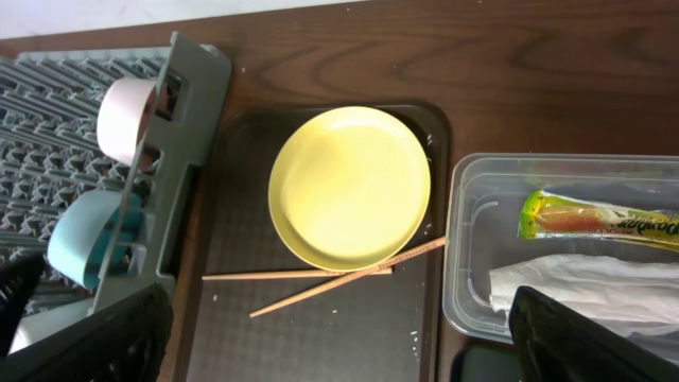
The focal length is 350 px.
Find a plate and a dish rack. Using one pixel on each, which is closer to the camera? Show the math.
Plate: pixel (350, 181), depth ≈ 39.5 cm
Dish rack: pixel (55, 83), depth ≈ 61.0 cm
Depths: 39.5 < 61.0
Answer: plate
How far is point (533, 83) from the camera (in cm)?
35.4
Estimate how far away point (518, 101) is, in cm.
35.5
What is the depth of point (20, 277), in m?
0.242
